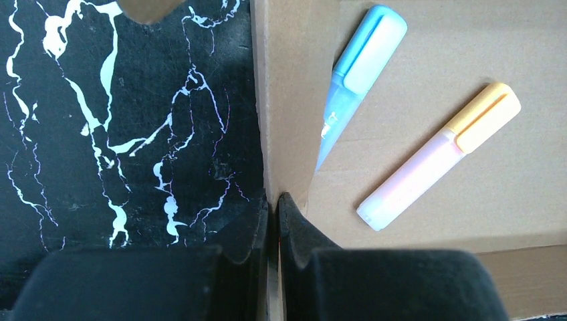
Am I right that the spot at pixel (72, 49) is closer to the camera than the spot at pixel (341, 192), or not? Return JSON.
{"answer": true}
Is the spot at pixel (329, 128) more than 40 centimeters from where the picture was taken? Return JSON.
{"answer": false}
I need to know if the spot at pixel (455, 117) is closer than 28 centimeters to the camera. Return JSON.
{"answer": true}
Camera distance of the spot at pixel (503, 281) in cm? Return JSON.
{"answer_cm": 21.6}
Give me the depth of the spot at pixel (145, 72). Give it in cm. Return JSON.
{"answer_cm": 15.8}
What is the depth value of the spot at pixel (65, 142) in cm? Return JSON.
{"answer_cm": 16.6}
